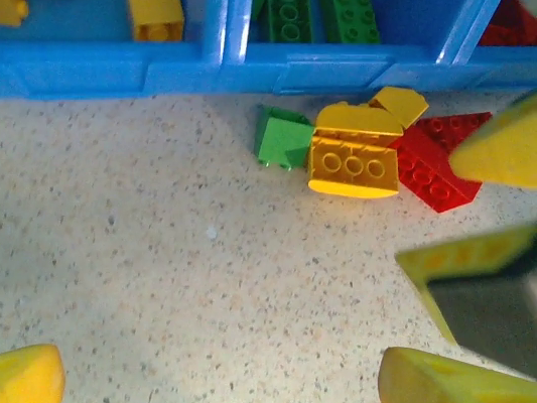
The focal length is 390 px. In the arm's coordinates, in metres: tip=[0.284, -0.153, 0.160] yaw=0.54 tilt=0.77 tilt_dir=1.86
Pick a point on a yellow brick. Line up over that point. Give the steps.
Yellow brick: pixel (155, 2)
Where the gripper would land: (164, 345)
Error right in the image ≈ -0.017 m
Error up in the image ≈ 0.209 m
Image right, in the arm's axes = (cos(yaw), sin(yaw)) = (cos(0.54), sin(0.54)) = (0.858, 0.514)
Image up, in the arm's axes = (-sin(yaw), cos(yaw)) = (-0.514, 0.858)
Move = error right × image right + error up × image up = -0.017 × (0.858, 0.514) + 0.209 × (-0.514, 0.858) = (-0.122, 0.171) m
Goal = tip + move = (0.284, -0.153) + (-0.122, 0.171) = (0.162, 0.018) m
Length of the move = √((-0.122)² + 0.171²) = 0.210 m
Lined up already (within 0.02 m)? 0.210 ≥ 0.02, so no
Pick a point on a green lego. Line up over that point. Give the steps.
Green lego: pixel (346, 2)
Where the gripper would land: (164, 345)
Error right in the image ≈ 0.122 m
Error up in the image ≈ 0.244 m
Image right, in the arm's axes = (cos(yaw), sin(yaw)) = (cos(0.54), sin(0.54)) = (0.858, 0.514)
Image up, in the arm's axes = (-sin(yaw), cos(yaw)) = (-0.514, 0.858)
Move = error right × image right + error up × image up = 0.122 × (0.858, 0.514) + 0.244 × (-0.514, 0.858) = (-0.021, 0.272) m
Goal = tip + move = (0.284, -0.153) + (-0.021, 0.272) = (0.263, 0.119) m
Length of the move = √((-0.021)² + 0.272²) = 0.273 m
Lined up already (within 0.02 m)? 0.273 ≥ 0.02, so no
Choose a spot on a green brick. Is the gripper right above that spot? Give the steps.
Green brick: pixel (287, 23)
Where the gripper would land: (164, 345)
Error right in the image ≈ 0.075 m
Error up in the image ≈ 0.217 m
Image right, in the arm's axes = (cos(yaw), sin(yaw)) = (cos(0.54), sin(0.54)) = (0.858, 0.514)
Image up, in the arm's axes = (-sin(yaw), cos(yaw)) = (-0.514, 0.858)
Move = error right × image right + error up × image up = 0.075 × (0.858, 0.514) + 0.217 × (-0.514, 0.858) = (-0.047, 0.225) m
Goal = tip + move = (0.284, -0.153) + (-0.047, 0.225) = (0.237, 0.072) m
Length of the move = √((-0.047)² + 0.225²) = 0.230 m
Lined up (within 0.02 m)? 0.230 ≥ 0.02, so no
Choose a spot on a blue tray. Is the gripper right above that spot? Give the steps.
Blue tray: pixel (72, 50)
Where the gripper would land: (164, 345)
Error right in the image ≈ -0.059 m
Error up in the image ≈ 0.150 m
Image right, in the arm's axes = (cos(yaw), sin(yaw)) = (cos(0.54), sin(0.54)) = (0.858, 0.514)
Image up, in the arm's axes = (-sin(yaw), cos(yaw)) = (-0.514, 0.858)
Move = error right × image right + error up × image up = -0.059 × (0.858, 0.514) + 0.150 × (-0.514, 0.858) = (-0.128, 0.098) m
Goal = tip + move = (0.284, -0.153) + (-0.128, 0.098) = (0.156, -0.055) m
Length of the move = √((-0.128)² + 0.098²) = 0.161 m
Lined up (within 0.02 m)? 0.161 ≥ 0.02, so no
